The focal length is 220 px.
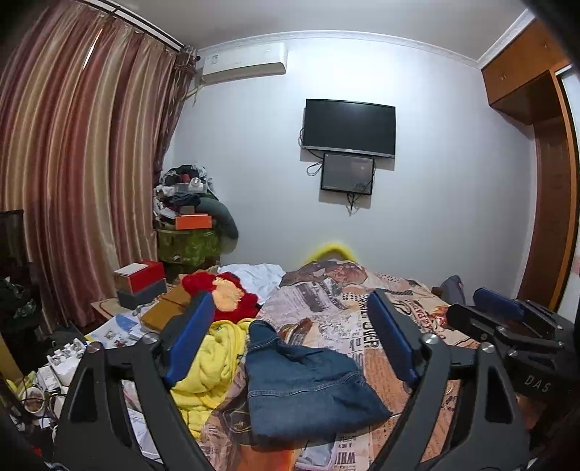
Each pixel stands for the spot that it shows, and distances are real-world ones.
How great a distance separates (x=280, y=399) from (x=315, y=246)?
1.566 m

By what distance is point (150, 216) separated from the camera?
5.233 feet

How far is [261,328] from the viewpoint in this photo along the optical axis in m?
0.516

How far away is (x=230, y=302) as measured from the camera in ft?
2.421

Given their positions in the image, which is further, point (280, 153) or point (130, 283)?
point (280, 153)

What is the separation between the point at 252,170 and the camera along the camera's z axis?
6.185ft

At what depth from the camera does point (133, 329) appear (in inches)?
25.19

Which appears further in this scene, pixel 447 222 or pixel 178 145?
pixel 178 145

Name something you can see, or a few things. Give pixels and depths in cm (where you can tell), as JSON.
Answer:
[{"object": "wall television", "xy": [348, 125], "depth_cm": 157.8}, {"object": "printed bedspread", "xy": [348, 312], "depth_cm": 73.5}, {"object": "yellow blanket", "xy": [214, 359], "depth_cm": 42.7}, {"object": "wooden wardrobe", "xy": [551, 217]}, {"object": "red plush cushion", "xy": [225, 294], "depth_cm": 75.3}]

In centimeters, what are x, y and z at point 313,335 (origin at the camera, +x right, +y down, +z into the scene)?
(7.0, 30.8, 61.7)

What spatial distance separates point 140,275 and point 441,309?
141.7 cm

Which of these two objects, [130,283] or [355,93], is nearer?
[130,283]

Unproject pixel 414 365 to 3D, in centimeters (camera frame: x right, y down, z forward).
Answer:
(4.8, 5.2, 6.5)

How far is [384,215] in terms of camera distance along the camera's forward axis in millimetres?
1693

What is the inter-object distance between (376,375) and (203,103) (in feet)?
8.138

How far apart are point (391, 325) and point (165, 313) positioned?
32.90 inches

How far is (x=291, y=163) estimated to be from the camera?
179.9cm

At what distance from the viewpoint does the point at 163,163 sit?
193.8 cm
